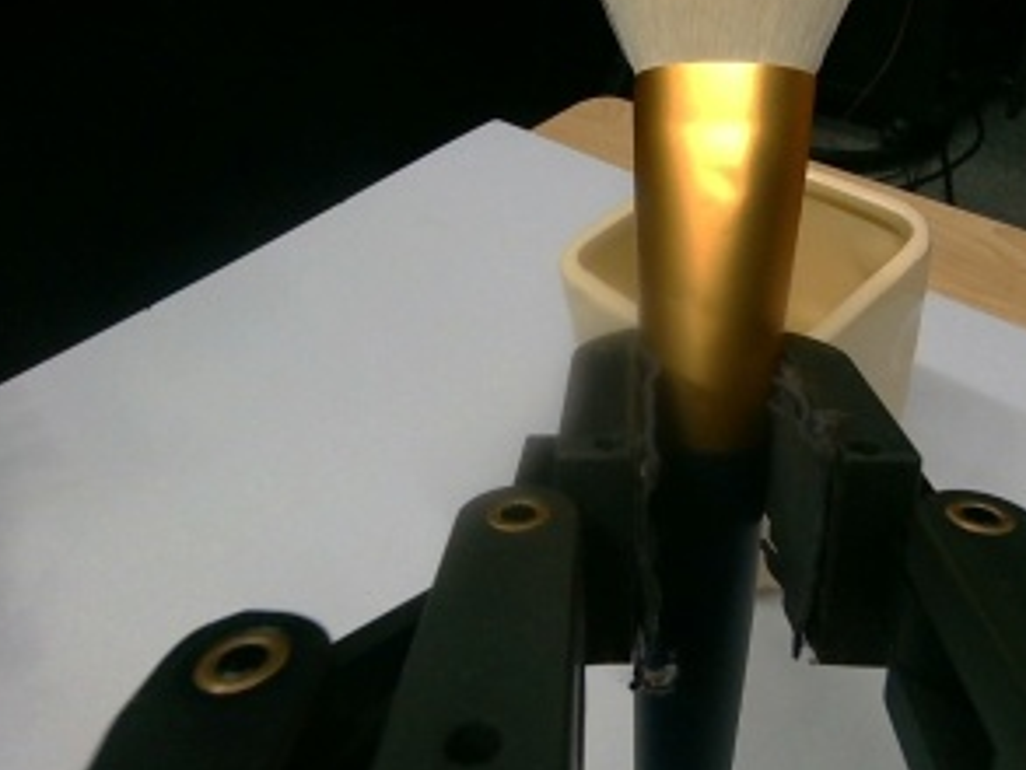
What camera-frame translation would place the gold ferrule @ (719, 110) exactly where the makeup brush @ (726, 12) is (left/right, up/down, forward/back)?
Right: 0 mm, up: 9 mm, back: 3 mm
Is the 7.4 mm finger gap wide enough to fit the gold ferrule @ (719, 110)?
No
